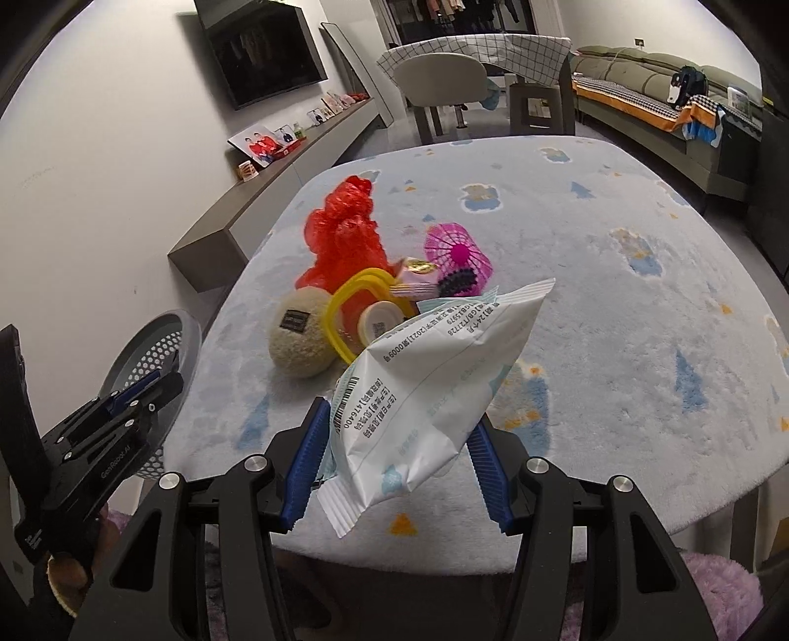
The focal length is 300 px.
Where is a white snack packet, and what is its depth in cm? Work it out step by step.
Pixel: (409, 401)
Endpoints: (387, 332), (468, 435)
Apparent span = √((468 - 387)² + (435 - 332)²) = 131 px
Physical span ≈ 4.5 cm
Distance from the camera = focal length × physical span / apparent span = 300 × 4.5 / 131 = 10.3 cm
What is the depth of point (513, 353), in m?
0.102
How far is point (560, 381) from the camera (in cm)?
18.9
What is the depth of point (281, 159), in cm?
116.9
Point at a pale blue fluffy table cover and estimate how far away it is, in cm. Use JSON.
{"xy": [650, 370], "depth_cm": 16.7}
